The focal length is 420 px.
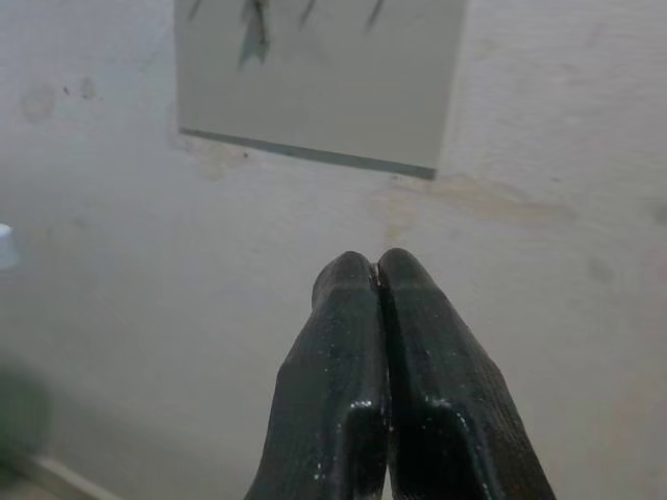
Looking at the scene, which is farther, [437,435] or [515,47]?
[515,47]

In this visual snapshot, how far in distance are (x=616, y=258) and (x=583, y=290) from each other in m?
0.04

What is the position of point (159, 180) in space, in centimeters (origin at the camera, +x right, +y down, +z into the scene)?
(-20.1, -7.4, 49.8)

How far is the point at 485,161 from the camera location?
0.35 m

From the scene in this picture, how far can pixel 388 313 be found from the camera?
2.91 inches

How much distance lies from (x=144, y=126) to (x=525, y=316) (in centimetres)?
44.9

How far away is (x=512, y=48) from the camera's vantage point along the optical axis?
1.062 ft

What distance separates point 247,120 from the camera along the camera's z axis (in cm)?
42.6

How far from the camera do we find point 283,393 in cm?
6.1

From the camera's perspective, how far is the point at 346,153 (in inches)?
15.57

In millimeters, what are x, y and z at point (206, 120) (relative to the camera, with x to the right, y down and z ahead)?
(-131, -130, 446)

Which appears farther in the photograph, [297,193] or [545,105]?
[297,193]

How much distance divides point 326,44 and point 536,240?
0.810 feet

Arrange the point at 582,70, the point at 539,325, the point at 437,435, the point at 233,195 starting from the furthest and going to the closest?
the point at 233,195 > the point at 539,325 > the point at 582,70 > the point at 437,435

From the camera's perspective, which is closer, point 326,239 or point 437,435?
point 437,435

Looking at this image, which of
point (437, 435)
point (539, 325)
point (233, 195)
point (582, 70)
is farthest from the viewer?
point (233, 195)

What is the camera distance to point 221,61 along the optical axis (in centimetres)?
41.8

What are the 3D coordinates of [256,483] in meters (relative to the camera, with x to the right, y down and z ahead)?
(-0.009, 0.029, 0.052)

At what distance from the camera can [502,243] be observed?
1.204 ft

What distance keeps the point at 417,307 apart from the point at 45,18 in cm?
61.9

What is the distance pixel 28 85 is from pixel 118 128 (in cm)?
15.4

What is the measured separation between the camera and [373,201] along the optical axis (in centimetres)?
40.0

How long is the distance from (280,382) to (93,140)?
0.56 meters
